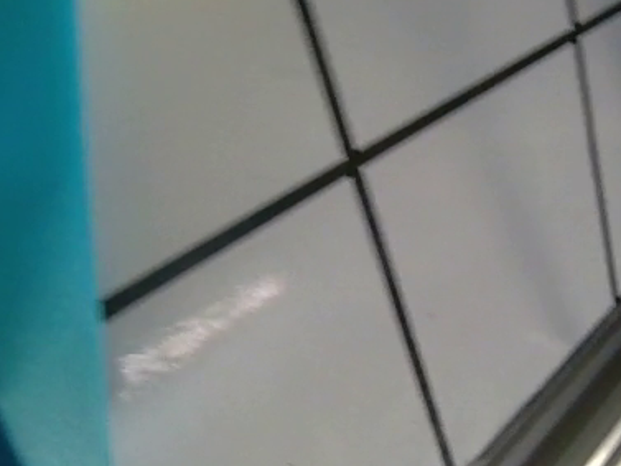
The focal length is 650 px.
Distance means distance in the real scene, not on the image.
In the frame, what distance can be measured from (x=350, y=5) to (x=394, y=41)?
1.5cm

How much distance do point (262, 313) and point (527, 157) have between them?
0.100m

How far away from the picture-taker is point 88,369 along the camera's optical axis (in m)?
0.109

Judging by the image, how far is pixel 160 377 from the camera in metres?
0.121

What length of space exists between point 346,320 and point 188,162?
0.053m

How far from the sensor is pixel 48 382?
10.5 centimetres

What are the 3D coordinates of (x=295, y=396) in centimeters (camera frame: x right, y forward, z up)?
(-0.3, 14.2, -3.6)

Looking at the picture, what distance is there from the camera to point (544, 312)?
20.2cm

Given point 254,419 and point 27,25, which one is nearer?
point 27,25

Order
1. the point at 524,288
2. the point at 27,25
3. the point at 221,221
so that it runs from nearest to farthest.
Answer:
the point at 27,25 → the point at 221,221 → the point at 524,288

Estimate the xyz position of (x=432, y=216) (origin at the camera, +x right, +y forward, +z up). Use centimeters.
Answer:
(3.1, 16.5, 0.4)

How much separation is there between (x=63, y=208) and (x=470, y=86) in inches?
4.32

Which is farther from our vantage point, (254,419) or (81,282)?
(254,419)

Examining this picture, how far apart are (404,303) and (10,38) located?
0.102 m

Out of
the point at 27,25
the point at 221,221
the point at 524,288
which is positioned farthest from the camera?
the point at 524,288

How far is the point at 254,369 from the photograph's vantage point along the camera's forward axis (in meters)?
0.135

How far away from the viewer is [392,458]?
0.163 metres

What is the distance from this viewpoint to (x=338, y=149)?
144 mm

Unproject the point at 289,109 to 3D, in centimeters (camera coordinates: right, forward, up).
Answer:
(-0.4, 13.5, 2.5)

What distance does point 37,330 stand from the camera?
103mm

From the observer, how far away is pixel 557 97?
7.74 inches

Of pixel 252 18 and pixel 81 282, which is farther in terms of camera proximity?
pixel 252 18

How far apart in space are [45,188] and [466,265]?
11.2 centimetres
